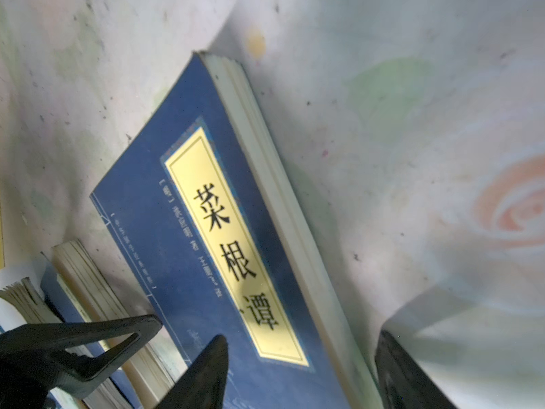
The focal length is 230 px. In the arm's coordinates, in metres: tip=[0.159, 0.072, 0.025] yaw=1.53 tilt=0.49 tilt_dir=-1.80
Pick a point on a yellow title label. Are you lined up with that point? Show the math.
Yellow title label: pixel (191, 165)
Spot straight below the gripper: (296, 346)
Gap right in the picture ~ -0.042 m
Gap up in the picture ~ 0.066 m
Picture right, in the arm's axes = (cos(yaw), sin(yaw)) = (cos(1.53), sin(1.53)) = (0.041, 0.999)
Picture up, in the arm's axes = (-sin(yaw), cos(yaw)) = (-0.999, 0.041)
Move = gap right * picture right + gap up * picture up = -0.042 * (0.041, 0.999) + 0.066 * (-0.999, 0.041) = (-0.068, -0.039) m
Target = tip + move = (0.159, 0.072) + (-0.068, -0.039) = (0.091, 0.033) m
Distance to move = sqrt((-0.068)**2 + (-0.039)**2) = 0.078 m
Lined up (within 0.02 m)? 0.078 >= 0.02, so no
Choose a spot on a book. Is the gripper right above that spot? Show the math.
Book: pixel (194, 198)
Spot straight below the gripper: (296, 346)
Gap right in the picture ~ -0.044 m
Gap up in the picture ~ 0.053 m
Picture right, in the arm's axes = (cos(yaw), sin(yaw)) = (cos(1.53), sin(1.53)) = (0.041, 0.999)
Picture up, in the arm's axes = (-sin(yaw), cos(yaw)) = (-0.999, 0.041)
Move = gap right * picture right + gap up * picture up = -0.044 * (0.041, 0.999) + 0.053 * (-0.999, 0.041) = (-0.055, -0.042) m
Target = tip + move = (0.159, 0.072) + (-0.055, -0.042) = (0.104, 0.030) m
Distance to move = sqrt((-0.055)**2 + (-0.042)**2) = 0.069 m
Lined up (within 0.02 m)? 0.069 >= 0.02, so no
